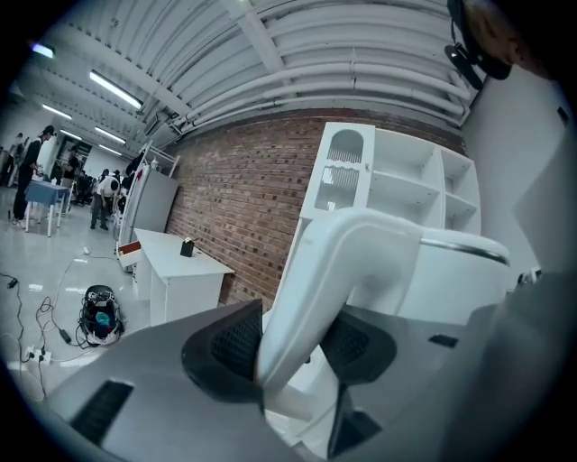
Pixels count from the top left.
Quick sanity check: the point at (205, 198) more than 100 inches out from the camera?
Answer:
Nope.
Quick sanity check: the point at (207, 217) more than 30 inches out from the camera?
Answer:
Yep.
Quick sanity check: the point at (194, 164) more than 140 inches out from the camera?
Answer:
Nope.
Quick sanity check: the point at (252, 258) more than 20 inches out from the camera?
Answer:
Yep.
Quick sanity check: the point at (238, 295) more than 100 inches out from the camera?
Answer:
Nope.
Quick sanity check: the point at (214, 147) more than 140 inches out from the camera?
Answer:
Nope.
